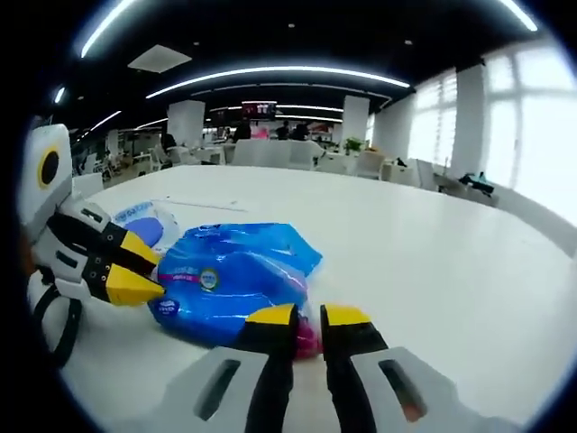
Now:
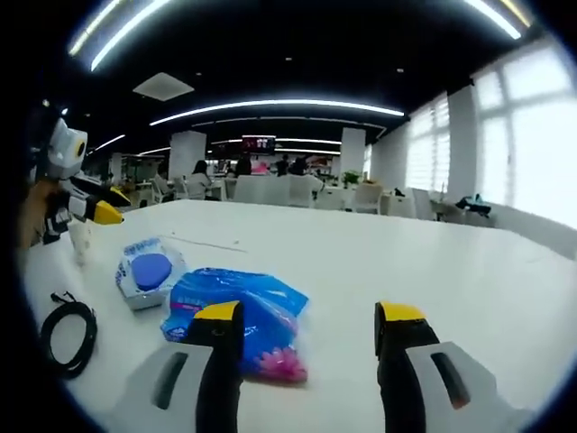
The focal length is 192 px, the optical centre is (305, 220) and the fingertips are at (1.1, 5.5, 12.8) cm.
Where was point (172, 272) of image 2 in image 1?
[163, 235]
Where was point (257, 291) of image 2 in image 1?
[260, 250]
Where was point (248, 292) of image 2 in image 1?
[250, 252]
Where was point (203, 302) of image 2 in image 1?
[197, 270]
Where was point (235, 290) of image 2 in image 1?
[235, 253]
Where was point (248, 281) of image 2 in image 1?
[250, 242]
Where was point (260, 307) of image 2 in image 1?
[263, 268]
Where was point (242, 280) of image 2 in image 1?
[243, 241]
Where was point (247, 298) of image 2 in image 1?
[248, 258]
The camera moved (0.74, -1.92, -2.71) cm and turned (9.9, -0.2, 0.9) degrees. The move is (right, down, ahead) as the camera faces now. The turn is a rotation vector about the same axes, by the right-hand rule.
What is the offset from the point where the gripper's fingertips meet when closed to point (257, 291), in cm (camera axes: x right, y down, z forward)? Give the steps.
Match in image 1: (260, 250)
Lens distortion: small
With the camera's turn undone = (260, 250) rotated by (-9.9, 0.2, -0.9) degrees = (260, 286)
Parallax in y = 286 - 291 = -5 px, too small to triangulate
Estimated depth ≈ 15.1 cm
Right of the camera ≈ -4.1 cm
Down from the camera ≈ 6.0 cm
From the fingertips = (right, down, depth) - fingertips = (-4.1, 6.0, 15.1) - (1.1, 5.5, 12.8) = (-5.2, 0.5, 2.3) cm
Between the fingers? no
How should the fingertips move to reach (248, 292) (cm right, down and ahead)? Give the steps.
Match in image 1: (250, 252)
Lens distortion: small
With the camera's turn undone = (250, 252) rotated by (-9.9, 0.2, -0.9) degrees = (249, 288)
Parallax in y = 288 - 292 = -4 px, too small to triangulate
Estimated depth ≈ 14.9 cm
Right of the camera ≈ -4.9 cm
Down from the camera ≈ 6.1 cm
From the fingertips = (right, down, depth) - fingertips = (-4.9, 6.1, 14.9) - (1.1, 5.5, 12.8) = (-6.0, 0.6, 2.1) cm
Between the fingers? no
